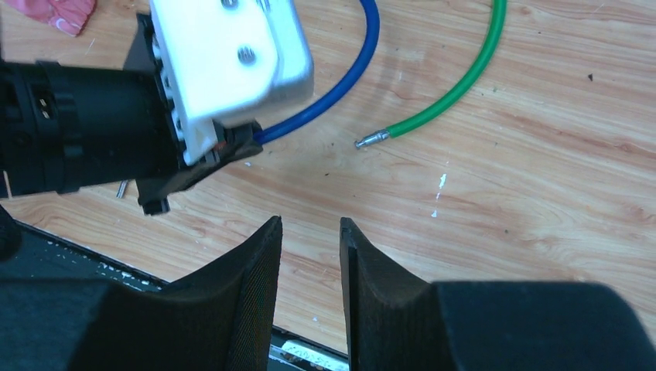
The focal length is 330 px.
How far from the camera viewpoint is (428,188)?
0.314 m

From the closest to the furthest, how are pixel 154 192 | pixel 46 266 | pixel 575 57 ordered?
pixel 154 192 < pixel 575 57 < pixel 46 266

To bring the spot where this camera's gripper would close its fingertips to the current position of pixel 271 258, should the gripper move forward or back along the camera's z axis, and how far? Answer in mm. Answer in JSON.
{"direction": "back", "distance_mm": 33}

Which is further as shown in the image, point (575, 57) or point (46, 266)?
point (46, 266)

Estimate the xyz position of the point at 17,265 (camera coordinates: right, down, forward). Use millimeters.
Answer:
(-328, 88, 352)

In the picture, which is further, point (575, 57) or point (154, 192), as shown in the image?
point (575, 57)

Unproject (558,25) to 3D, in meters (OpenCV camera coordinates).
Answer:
(0.228, -0.154, 0.322)

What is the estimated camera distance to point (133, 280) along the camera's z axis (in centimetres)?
33.5

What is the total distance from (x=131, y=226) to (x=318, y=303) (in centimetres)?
20.9

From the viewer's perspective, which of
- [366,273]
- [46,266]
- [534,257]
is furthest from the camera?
[46,266]

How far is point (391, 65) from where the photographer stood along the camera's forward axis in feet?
1.102

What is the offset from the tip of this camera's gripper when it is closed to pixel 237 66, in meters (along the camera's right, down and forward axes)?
(-0.021, -0.056, -0.046)

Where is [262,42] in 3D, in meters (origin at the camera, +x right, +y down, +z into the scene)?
(-0.019, -0.044, 0.103)

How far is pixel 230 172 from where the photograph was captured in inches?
13.37

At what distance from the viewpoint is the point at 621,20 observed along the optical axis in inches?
12.40

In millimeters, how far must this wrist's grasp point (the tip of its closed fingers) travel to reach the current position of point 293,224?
178

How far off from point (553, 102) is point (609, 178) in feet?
0.274

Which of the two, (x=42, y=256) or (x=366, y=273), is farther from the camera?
(x=42, y=256)

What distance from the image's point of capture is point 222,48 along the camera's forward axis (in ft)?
0.338

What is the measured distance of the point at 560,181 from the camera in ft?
0.985

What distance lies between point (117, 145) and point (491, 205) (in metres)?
0.294

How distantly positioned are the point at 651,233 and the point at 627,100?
12.1 cm

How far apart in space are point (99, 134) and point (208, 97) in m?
0.070

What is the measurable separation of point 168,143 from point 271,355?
23.5 centimetres

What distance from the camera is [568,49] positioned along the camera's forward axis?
31.7 cm

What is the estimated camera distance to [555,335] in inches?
1.20

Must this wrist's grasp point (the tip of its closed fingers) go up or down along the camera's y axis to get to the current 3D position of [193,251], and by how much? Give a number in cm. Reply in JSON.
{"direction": "down", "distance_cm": 4.9}
